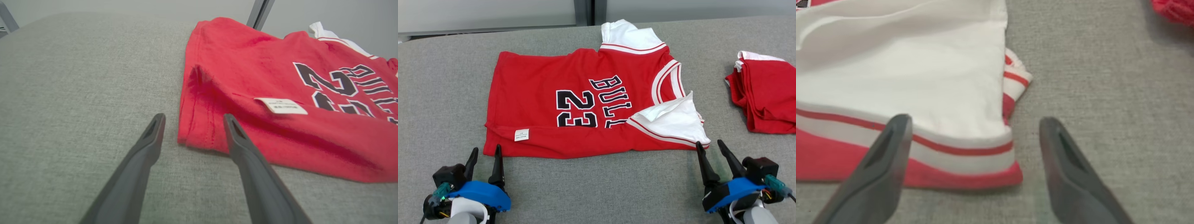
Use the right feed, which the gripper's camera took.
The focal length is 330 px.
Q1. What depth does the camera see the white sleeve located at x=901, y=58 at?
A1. 162 mm.

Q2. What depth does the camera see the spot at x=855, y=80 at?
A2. 151 mm.

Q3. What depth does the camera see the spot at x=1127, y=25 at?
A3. 184 mm.

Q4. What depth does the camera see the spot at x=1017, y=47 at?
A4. 183 mm.

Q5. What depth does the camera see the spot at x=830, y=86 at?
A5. 147 mm.

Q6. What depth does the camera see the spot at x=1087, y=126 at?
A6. 143 mm.

